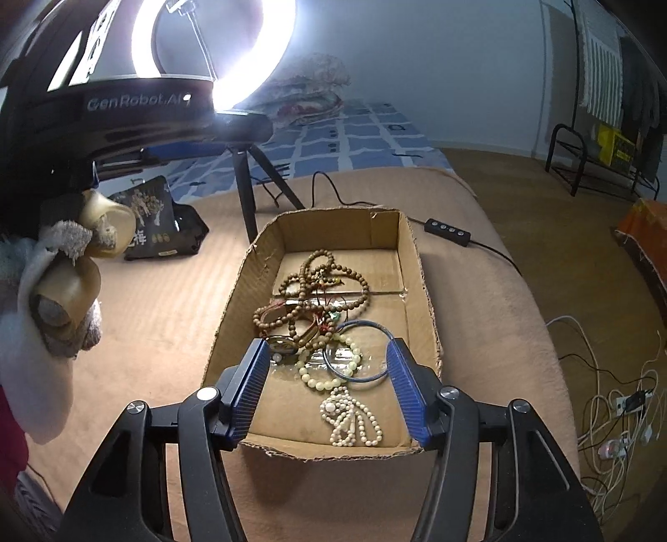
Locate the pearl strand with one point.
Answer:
[350, 419]

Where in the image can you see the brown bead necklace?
[323,284]

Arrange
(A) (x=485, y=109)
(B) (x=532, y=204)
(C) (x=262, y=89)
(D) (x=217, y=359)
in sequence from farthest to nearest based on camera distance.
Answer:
1. (A) (x=485, y=109)
2. (B) (x=532, y=204)
3. (C) (x=262, y=89)
4. (D) (x=217, y=359)

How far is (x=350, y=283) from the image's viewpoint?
296mm

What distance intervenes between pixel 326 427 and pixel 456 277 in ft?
0.74

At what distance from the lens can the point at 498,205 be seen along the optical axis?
0.93m

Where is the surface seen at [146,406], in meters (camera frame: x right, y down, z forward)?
(-0.062, 0.044, 0.063)

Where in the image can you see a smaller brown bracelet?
(272, 312)

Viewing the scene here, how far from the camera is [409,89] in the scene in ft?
3.79

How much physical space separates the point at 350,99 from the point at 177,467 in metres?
1.64

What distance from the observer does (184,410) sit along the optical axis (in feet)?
0.21

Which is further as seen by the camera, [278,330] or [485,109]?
[485,109]

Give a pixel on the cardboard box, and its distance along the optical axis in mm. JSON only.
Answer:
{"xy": [416, 267], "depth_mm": 233}

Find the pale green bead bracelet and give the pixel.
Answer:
(330,367)

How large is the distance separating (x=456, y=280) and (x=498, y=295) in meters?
0.06

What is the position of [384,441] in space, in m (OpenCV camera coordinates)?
(0.046, 0.133, 0.174)

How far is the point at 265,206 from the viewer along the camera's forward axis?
0.47 metres

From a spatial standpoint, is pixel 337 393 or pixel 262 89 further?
pixel 262 89

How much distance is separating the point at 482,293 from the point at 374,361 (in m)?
0.16

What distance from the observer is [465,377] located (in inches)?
8.09

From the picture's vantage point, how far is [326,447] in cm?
16.9

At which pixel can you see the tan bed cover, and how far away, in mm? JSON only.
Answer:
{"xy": [167, 300], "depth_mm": 330}

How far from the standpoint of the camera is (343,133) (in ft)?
2.55
